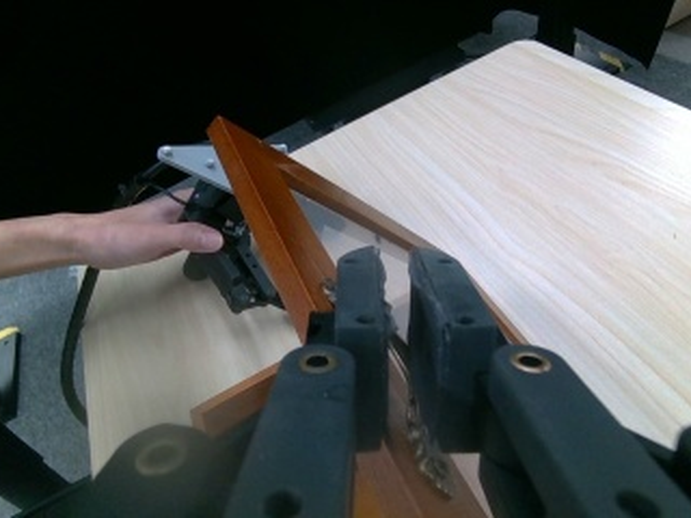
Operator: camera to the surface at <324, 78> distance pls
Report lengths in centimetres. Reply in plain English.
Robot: The distance from the camera to the surface at <324, 78> is 106 cm.
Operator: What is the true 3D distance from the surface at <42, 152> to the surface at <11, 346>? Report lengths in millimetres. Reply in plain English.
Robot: The real-world distance between the surface at <42, 152> and the surface at <11, 346> is approximately 848 mm.
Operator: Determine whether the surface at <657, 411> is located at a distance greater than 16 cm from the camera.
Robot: yes
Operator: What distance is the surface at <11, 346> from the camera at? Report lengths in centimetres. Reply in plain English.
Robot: From the viewpoint of this photo, the surface at <11, 346> is 142 cm away.
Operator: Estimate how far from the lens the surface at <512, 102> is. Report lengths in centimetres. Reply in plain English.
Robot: From the viewpoint of this photo, the surface at <512, 102> is 51 cm away.
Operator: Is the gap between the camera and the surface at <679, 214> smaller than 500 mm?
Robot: yes
